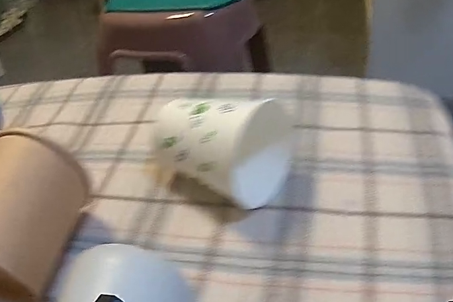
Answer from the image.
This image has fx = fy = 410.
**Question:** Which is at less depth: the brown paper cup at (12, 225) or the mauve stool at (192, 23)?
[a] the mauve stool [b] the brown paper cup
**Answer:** b

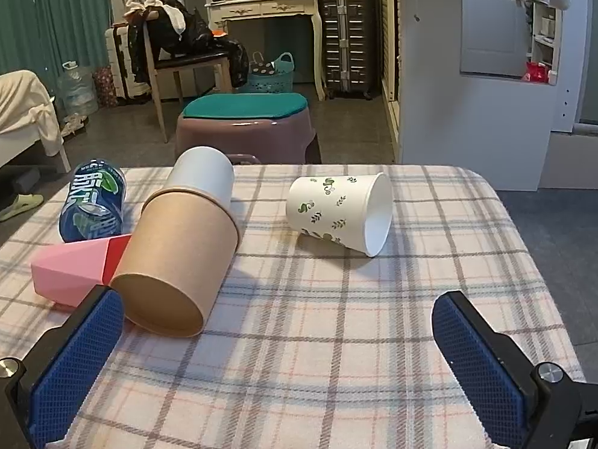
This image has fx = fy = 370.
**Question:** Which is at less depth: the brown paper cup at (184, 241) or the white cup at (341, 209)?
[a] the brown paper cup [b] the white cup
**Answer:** a

